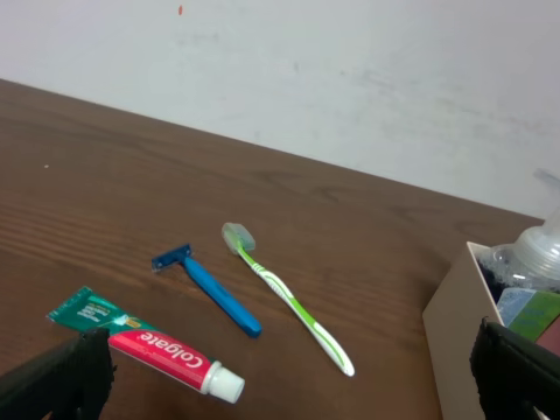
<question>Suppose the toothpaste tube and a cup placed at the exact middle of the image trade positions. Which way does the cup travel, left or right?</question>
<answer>Left</answer>
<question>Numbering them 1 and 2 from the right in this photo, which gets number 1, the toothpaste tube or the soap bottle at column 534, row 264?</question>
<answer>The soap bottle</answer>
